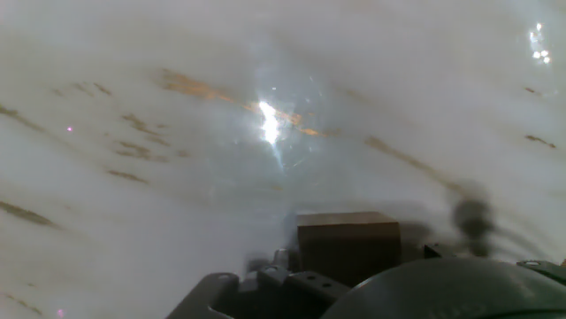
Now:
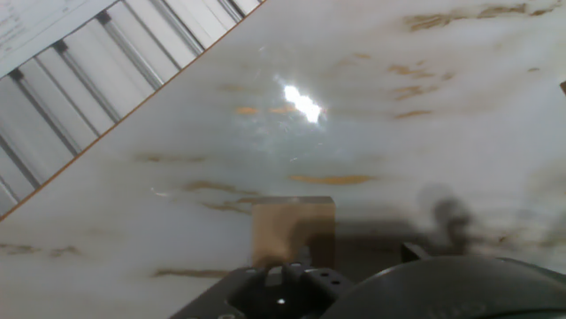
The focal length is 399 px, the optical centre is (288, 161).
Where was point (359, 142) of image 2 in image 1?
[56, 180]
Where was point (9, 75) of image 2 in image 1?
out of view
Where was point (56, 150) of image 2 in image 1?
out of view
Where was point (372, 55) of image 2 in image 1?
[114, 93]
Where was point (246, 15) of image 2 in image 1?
out of view
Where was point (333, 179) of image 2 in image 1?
[10, 207]
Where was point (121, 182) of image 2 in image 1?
out of view
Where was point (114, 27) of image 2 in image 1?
out of view
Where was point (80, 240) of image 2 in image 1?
out of view
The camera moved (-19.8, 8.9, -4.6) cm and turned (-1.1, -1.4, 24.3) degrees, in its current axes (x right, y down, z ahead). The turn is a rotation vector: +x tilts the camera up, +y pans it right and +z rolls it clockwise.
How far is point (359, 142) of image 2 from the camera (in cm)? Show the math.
Match in image 1: (56, 180)
Lens distortion: small
Corrected for the turn = (56, 180) rotated by (1.1, 1.4, -24.3) degrees = (95, 263)
Disparity in x = 95 - 359 = -264 px
Pixels from centre = 95 - 288 = -193 px
Depth = (focal length · move right - pixels from centre · move ahead) / disparity = (399 · (-19.8) - (-193) · (-4.6)) / (-264) = (-7900.2 - 887.8) / (-264) = -8788 / (-264) = 33.3 cm
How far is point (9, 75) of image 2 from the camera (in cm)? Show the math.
Match in image 1: out of view, so can't triangulate
Depth by eye ≈ 34.7 cm
